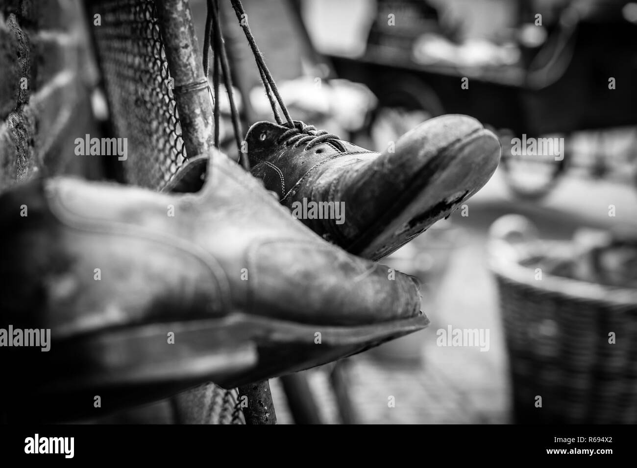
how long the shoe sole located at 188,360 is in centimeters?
about 28.5 cm
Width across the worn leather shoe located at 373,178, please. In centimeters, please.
about 8.6 cm
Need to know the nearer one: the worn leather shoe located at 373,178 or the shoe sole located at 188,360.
the shoe sole
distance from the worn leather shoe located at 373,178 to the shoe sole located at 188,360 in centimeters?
about 20.5 cm
